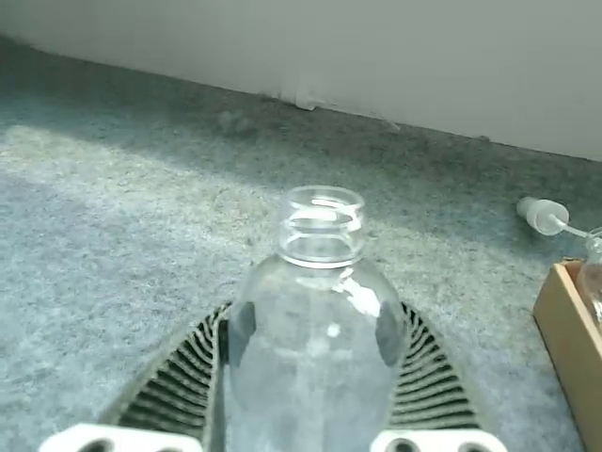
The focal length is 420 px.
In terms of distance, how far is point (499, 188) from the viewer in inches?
14.43

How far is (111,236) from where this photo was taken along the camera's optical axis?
0.308 m

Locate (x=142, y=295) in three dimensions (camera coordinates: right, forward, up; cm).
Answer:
(-10.7, 26.8, -4.3)

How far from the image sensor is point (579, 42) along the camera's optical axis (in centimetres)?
35.4

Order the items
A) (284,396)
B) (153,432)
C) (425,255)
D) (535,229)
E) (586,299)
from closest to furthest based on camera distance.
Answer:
(153,432) < (284,396) < (586,299) < (425,255) < (535,229)

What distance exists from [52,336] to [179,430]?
0.207 m

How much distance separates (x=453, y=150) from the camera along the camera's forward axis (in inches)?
16.21

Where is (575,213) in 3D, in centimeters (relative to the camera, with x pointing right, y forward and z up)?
(21.2, 34.3, 1.1)

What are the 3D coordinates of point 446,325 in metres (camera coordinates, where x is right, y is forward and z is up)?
(0.081, 0.257, -0.060)

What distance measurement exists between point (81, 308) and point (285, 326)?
20.4 centimetres

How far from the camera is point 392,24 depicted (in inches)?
15.61

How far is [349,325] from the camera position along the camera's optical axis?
108mm

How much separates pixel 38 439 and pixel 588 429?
26.2cm

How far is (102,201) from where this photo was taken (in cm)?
34.0

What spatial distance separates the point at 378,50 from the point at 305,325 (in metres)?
0.373

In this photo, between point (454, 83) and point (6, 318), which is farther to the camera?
point (454, 83)

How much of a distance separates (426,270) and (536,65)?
226mm

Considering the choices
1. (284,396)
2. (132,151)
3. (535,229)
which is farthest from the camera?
(132,151)

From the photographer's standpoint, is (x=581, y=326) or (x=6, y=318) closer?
(x=581, y=326)

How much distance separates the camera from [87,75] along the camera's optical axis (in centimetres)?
52.5

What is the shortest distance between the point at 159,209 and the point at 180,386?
265 millimetres

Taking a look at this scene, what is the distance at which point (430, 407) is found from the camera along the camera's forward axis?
0.285ft

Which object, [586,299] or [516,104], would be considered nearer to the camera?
[586,299]
